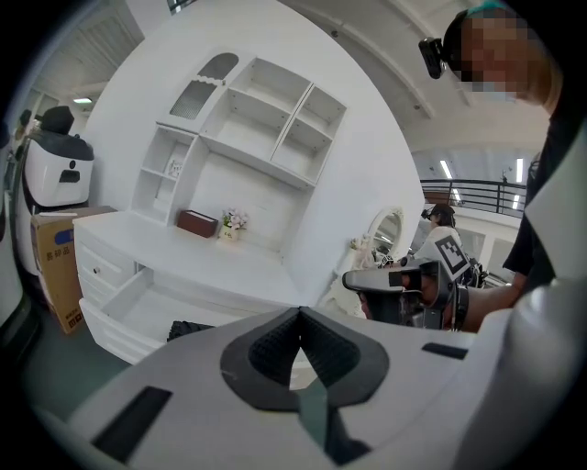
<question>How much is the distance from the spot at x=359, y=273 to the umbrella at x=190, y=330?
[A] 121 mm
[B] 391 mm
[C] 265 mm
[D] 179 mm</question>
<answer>[B]</answer>
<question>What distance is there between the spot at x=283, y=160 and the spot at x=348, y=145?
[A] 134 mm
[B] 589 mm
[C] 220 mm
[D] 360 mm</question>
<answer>[B]</answer>
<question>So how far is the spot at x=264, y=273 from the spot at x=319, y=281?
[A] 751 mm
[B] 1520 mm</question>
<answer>[A]</answer>
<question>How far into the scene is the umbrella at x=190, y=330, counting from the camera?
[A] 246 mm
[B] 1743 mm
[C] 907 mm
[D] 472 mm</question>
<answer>[A]</answer>
